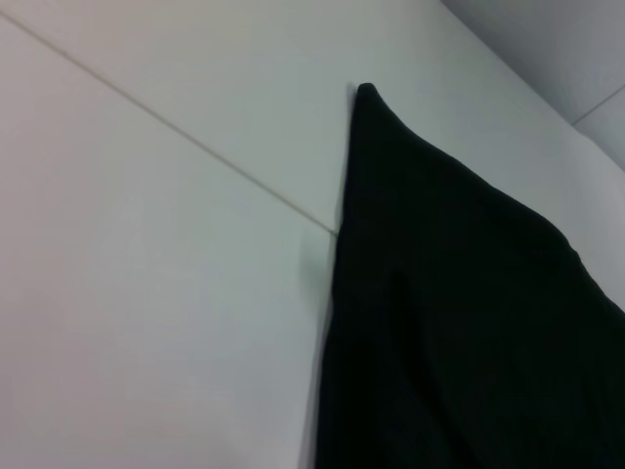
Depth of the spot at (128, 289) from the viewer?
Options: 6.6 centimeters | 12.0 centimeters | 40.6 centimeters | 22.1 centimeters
22.1 centimeters
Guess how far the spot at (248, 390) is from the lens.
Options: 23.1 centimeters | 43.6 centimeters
23.1 centimeters
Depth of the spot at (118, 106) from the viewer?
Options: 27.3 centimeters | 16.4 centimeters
27.3 centimeters
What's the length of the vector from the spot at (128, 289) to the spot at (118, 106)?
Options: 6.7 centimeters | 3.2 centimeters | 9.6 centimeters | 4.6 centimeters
9.6 centimeters
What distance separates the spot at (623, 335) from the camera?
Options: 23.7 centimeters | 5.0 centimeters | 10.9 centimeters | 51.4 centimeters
51.4 centimeters
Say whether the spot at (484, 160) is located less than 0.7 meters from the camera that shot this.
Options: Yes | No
Yes
